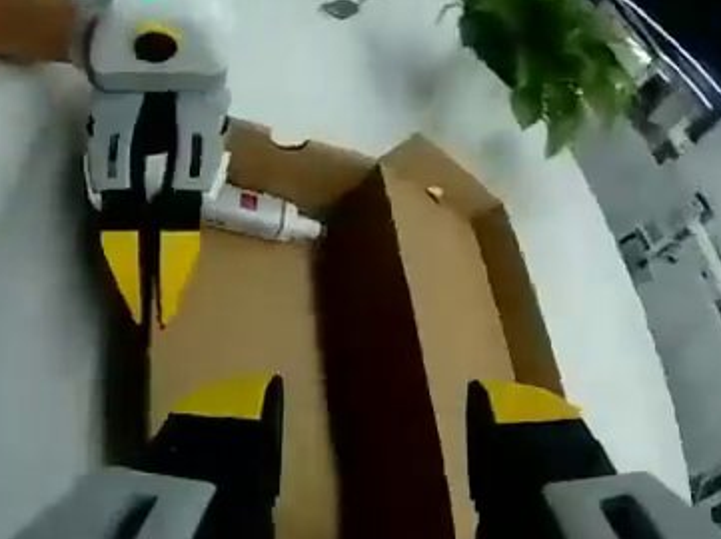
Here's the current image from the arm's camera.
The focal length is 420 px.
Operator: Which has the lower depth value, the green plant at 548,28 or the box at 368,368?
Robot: The box
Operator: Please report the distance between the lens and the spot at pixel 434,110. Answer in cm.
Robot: Approx. 65.1 cm
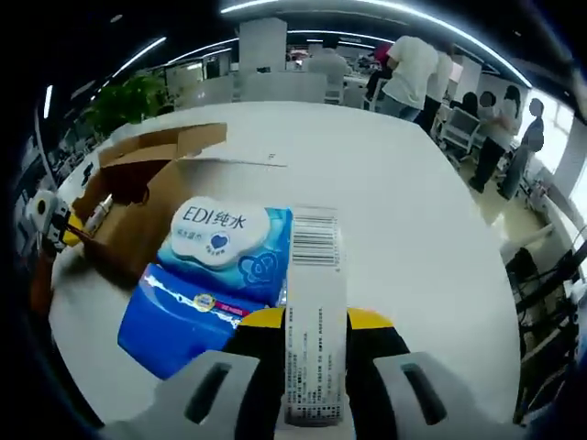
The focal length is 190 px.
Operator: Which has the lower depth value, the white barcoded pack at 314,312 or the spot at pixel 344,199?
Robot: The white barcoded pack at 314,312
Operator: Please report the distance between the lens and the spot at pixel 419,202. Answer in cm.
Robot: Approx. 32.6 cm
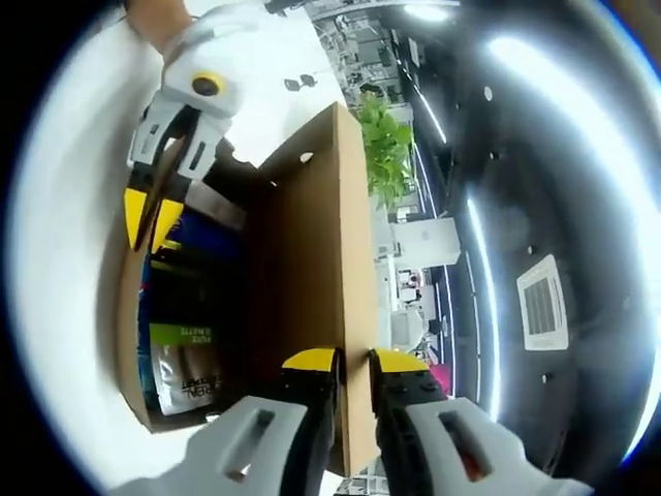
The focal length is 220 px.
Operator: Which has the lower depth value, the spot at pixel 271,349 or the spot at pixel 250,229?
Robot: The spot at pixel 271,349
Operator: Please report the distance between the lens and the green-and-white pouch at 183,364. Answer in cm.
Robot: Approx. 14.2 cm
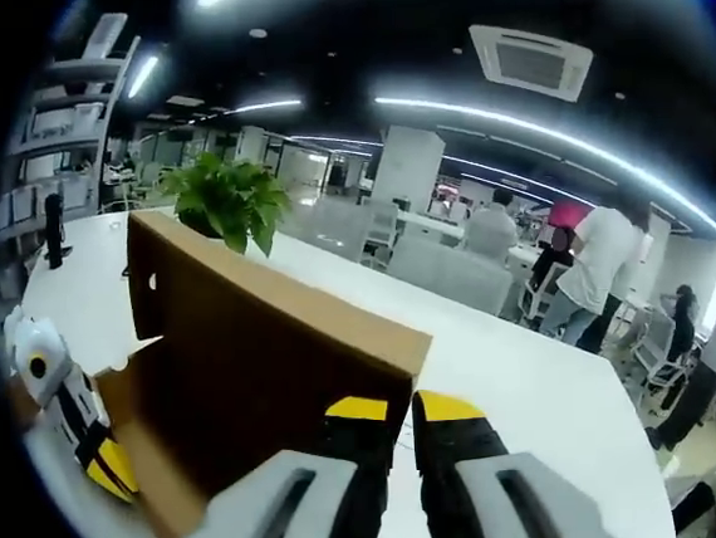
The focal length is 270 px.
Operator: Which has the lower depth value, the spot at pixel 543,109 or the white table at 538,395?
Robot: The white table at 538,395
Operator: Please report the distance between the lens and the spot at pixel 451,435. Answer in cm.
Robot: Approx. 6.8 cm
